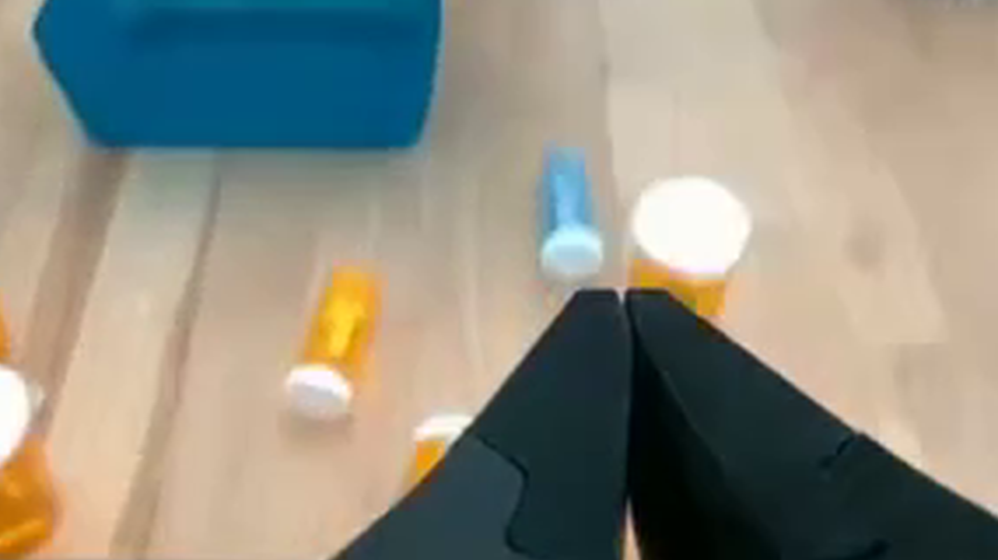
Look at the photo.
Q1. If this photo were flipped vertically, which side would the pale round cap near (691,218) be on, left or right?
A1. right

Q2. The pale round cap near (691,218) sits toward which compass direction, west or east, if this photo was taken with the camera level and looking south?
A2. west

